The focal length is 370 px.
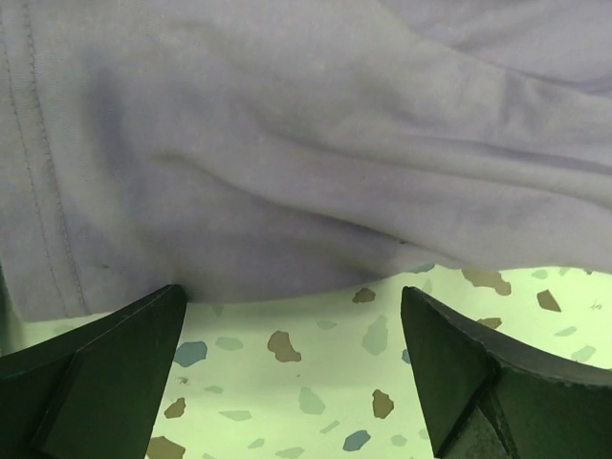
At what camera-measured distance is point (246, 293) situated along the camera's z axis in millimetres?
155

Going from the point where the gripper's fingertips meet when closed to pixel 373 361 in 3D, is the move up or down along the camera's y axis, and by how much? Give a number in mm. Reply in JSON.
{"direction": "down", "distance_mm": 37}

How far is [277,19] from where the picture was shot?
4.83 inches

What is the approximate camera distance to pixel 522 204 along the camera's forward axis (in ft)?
0.522

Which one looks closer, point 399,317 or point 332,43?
point 332,43

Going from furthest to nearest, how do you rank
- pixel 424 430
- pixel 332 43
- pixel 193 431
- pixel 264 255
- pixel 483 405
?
pixel 424 430 > pixel 193 431 > pixel 264 255 > pixel 332 43 > pixel 483 405

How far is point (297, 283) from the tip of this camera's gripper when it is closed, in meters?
0.010

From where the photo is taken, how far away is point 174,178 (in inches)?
5.33

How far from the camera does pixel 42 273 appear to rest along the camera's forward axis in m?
0.140

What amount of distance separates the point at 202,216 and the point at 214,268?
0.022 m

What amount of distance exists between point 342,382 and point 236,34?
15.4 centimetres

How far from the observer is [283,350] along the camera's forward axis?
0.551 feet

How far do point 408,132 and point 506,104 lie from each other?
40mm

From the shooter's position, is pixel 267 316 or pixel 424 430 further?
pixel 424 430

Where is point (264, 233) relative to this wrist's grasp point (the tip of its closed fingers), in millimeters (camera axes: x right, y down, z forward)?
(-11, -24, -1)

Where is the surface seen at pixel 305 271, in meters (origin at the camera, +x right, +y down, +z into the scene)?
(-0.003, 0.016, 0.155)

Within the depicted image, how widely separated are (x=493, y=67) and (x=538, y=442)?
0.127 metres

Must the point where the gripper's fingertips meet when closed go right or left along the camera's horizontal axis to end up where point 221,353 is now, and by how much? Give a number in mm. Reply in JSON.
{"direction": "left", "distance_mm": 32}

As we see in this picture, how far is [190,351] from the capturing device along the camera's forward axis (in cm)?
16.1

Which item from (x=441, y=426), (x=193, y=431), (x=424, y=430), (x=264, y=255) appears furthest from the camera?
(x=424, y=430)

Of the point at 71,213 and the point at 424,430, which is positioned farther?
the point at 424,430

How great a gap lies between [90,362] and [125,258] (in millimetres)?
66

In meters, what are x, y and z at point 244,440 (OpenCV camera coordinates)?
(-0.034, 0.102, 0.182)

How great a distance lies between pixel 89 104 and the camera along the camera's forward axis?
0.405 ft

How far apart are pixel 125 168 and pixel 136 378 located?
7.1 cm

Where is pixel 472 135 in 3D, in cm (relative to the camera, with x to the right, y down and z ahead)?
(6.3, -3.8, 14.6)

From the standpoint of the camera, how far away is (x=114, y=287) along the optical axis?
0.146 m
